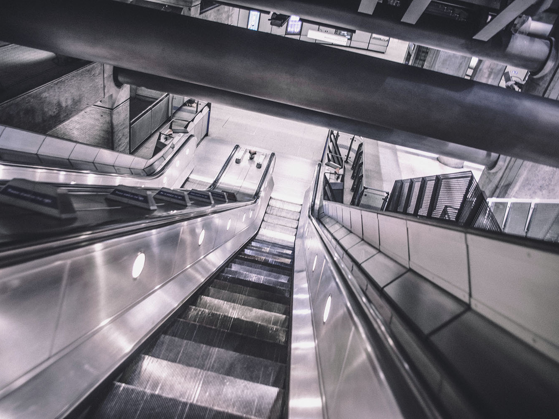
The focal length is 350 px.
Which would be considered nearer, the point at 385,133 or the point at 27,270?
the point at 27,270

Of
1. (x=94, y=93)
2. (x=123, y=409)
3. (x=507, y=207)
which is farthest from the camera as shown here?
(x=94, y=93)

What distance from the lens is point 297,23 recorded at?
80.0ft

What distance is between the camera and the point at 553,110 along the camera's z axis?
560 cm

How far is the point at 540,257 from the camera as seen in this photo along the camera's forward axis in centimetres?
151

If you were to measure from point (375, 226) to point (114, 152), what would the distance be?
281 inches

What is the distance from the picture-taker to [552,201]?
5.98 metres

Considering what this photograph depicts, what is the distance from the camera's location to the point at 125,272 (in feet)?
9.03

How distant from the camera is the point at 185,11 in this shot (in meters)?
11.7

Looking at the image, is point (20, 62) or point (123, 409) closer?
point (123, 409)

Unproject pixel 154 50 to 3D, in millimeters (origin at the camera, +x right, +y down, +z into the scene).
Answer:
(-2061, -2627, 5790)

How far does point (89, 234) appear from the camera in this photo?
2143 mm

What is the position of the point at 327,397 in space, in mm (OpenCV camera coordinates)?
(286, 1129, 2105)

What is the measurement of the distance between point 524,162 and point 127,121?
11938 millimetres

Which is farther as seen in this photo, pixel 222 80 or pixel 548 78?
pixel 548 78

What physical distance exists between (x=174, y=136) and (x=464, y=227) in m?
11.7

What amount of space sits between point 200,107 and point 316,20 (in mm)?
10500

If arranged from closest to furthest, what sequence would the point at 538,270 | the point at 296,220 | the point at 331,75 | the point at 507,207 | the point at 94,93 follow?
the point at 538,270 → the point at 331,75 → the point at 507,207 → the point at 94,93 → the point at 296,220

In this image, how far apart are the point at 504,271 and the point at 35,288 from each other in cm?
235

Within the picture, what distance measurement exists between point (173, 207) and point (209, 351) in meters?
1.93

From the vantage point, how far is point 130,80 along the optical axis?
10080 millimetres

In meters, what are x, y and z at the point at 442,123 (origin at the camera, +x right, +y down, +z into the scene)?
(2.71, -1.43, 5.81)

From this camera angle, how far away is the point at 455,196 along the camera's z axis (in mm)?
4011
